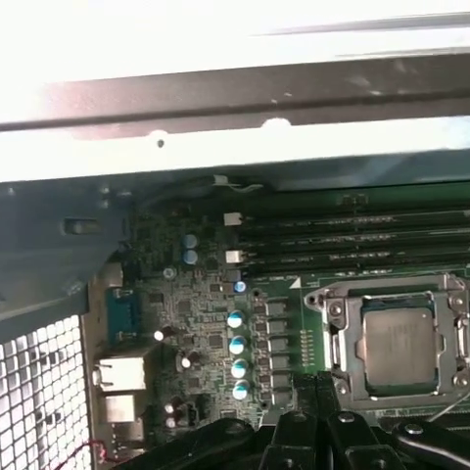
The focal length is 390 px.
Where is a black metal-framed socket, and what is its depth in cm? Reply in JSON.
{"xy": [402, 346], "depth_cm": 21.8}
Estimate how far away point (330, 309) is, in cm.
21.9
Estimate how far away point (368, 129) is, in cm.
7.6
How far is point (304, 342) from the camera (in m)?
0.226
